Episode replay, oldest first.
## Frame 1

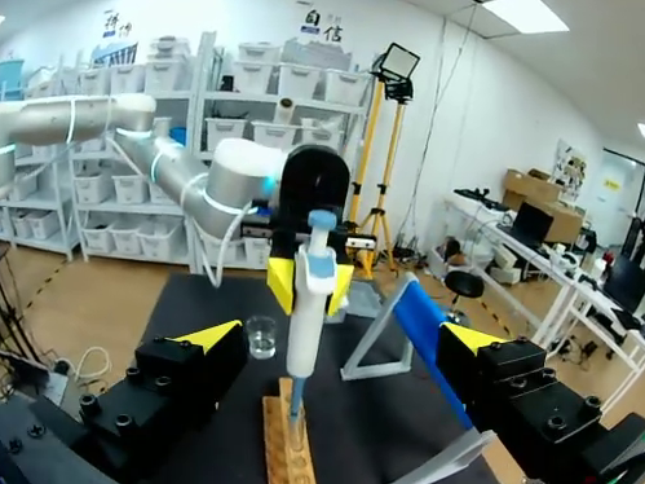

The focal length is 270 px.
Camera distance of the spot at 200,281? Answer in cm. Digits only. 78.5
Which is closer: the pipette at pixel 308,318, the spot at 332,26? pipette at pixel 308,318
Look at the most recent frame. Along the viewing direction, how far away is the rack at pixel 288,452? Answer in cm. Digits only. 30.8
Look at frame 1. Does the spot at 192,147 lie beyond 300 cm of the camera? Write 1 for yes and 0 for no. 0
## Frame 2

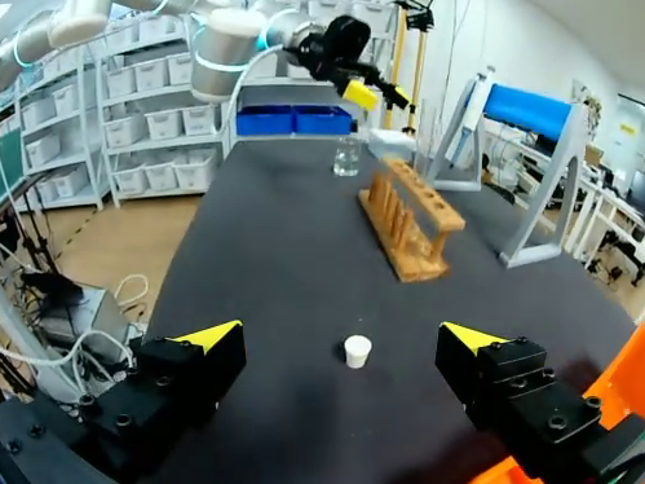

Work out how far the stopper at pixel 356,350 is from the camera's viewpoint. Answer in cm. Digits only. 21.4
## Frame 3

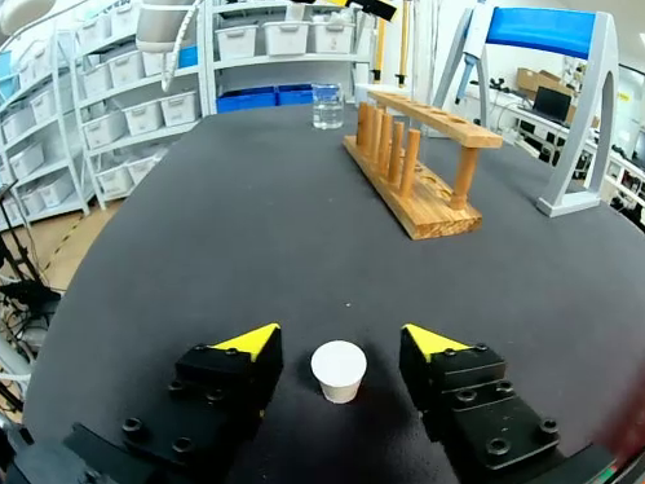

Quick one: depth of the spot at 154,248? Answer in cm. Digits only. 19.7
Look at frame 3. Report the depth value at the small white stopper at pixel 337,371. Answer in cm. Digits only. 9.5
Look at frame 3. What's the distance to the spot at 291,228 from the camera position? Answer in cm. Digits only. 21.6
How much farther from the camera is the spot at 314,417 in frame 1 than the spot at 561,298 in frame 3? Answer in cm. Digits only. 31.1
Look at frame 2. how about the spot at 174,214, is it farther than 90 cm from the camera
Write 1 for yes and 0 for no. 1
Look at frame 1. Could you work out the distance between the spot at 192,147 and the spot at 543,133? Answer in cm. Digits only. 409.2
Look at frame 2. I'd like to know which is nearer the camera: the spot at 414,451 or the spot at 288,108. spot at 414,451
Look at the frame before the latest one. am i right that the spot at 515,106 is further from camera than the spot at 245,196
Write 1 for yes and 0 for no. 0
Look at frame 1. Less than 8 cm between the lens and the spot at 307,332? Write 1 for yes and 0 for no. 0
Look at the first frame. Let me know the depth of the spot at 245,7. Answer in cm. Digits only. 161.3
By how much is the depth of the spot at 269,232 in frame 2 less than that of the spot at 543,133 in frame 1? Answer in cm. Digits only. 218.7
